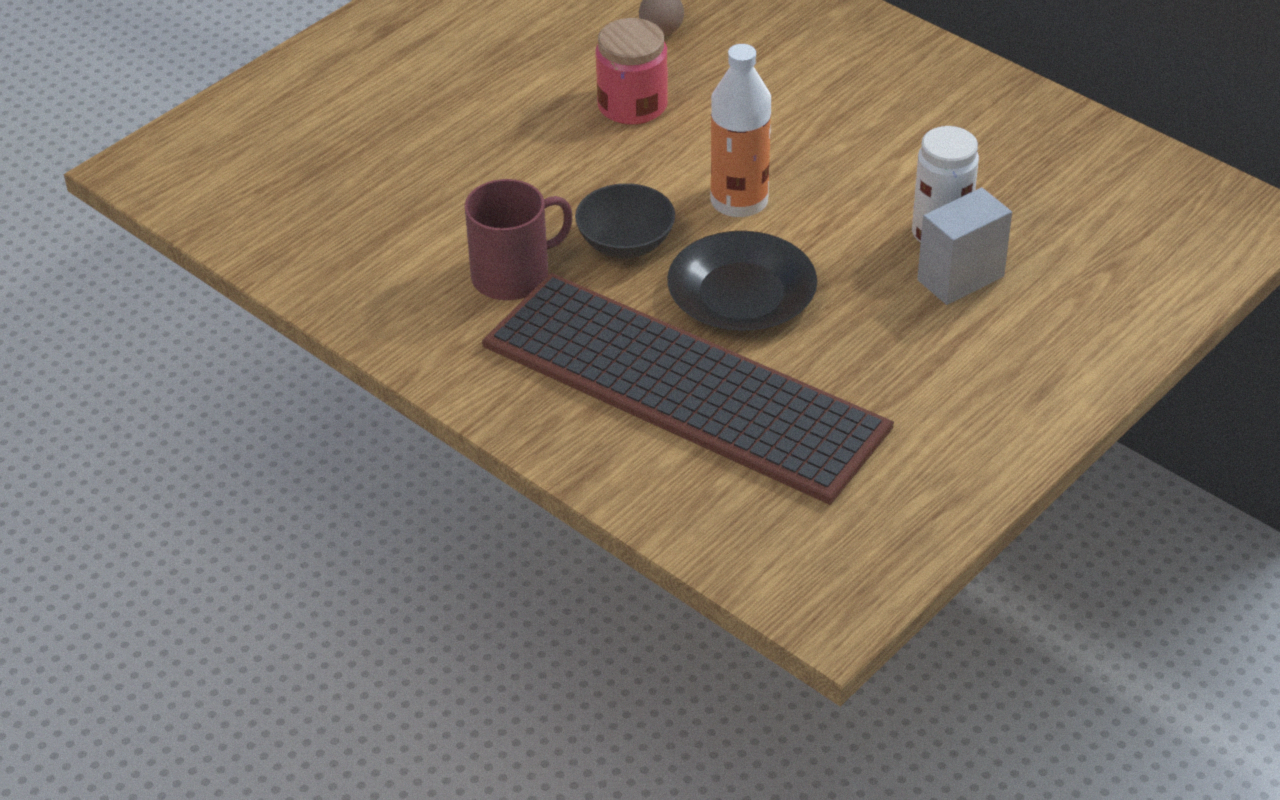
[request] How much does the jar at pixel <631, 71> measure along its longest side?
[reply] 12 centimeters
[request] Planning a pinch grasp: is the bottle narrower than the 11 centimeters finger gap? (yes/no)
[reply] yes
[request] gripper aperture needed for the jar at pixel <631, 71>?
[reply] 8 centimeters
[request] What's the distance between the bottle at pixel <740, 137> and the ball at pixel <663, 14>?
[reply] 36 centimeters
